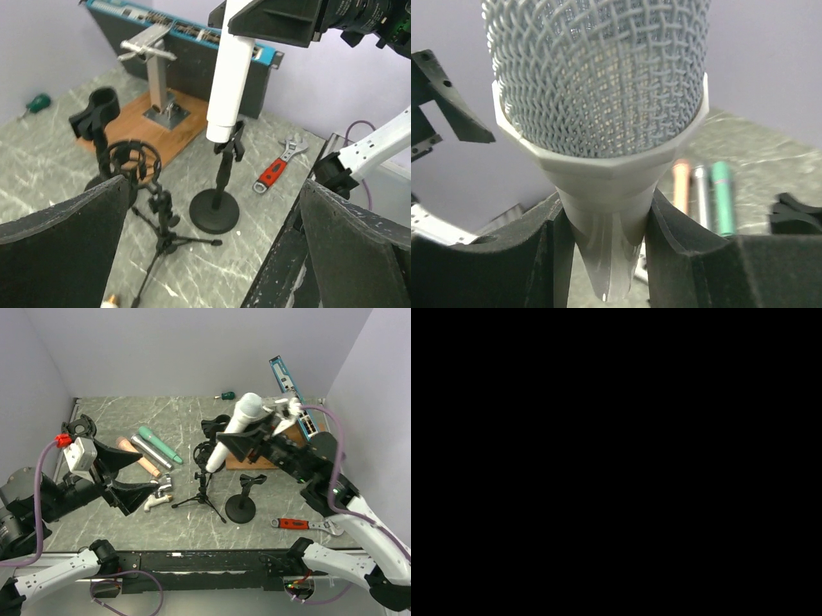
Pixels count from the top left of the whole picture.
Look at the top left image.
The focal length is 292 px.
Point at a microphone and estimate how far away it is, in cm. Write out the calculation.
Pixel: (233, 72)
Endpoints: (217, 58), (249, 66)
Span in pixels = √((249 − 217)² + (66 − 58)²) = 33 px
True span ≈ 3.1 cm
Distance from the camera = focal length × true span ÷ span in pixels = 292 × 3.1 ÷ 33 = 27.4 cm
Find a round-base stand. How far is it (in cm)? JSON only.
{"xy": [214, 210], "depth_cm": 62.9}
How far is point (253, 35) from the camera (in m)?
0.26
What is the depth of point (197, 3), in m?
0.88
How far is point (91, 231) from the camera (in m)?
0.11
